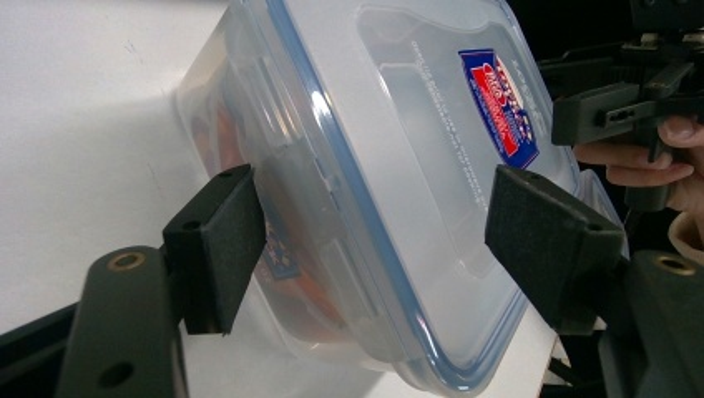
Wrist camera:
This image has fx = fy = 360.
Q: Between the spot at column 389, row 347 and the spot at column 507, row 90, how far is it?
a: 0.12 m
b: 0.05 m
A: a
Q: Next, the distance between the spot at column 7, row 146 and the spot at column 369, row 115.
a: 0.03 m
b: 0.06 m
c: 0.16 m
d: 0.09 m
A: d
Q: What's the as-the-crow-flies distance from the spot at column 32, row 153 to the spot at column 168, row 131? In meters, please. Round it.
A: 0.04 m
